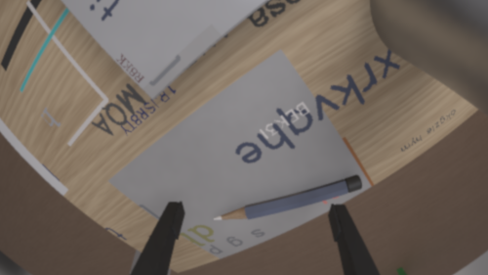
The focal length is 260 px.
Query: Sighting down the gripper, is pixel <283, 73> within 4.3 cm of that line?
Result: No.
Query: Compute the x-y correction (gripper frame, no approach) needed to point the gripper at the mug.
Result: 5.9 cm to the right and 10.5 cm up, roughly.
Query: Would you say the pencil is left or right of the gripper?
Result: The pencil? right.
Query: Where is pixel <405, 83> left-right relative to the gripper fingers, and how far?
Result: My estimate is 8.6 cm to the right.
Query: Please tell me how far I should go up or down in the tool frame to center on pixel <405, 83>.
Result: You need 5.9 cm up.
